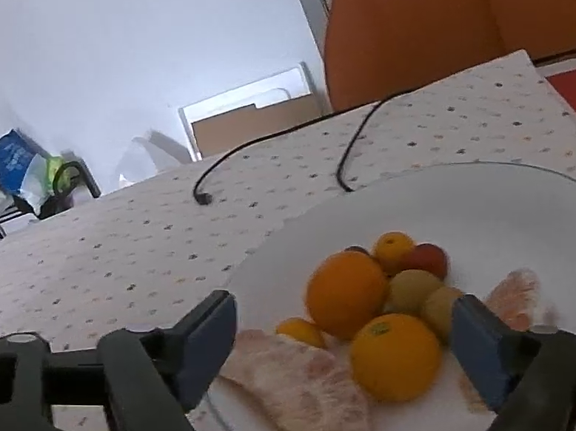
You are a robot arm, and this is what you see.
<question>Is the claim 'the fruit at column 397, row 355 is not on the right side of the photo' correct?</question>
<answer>no</answer>
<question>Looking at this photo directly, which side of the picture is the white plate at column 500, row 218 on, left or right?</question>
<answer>right</answer>
